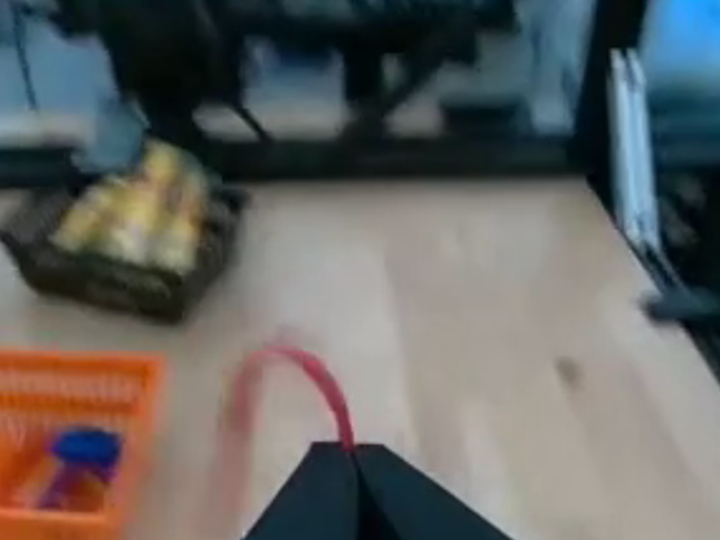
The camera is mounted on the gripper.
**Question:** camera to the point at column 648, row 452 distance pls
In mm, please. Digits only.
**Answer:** 463

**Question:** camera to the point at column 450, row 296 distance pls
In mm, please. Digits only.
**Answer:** 586

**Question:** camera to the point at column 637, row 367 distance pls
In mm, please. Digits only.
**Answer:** 526

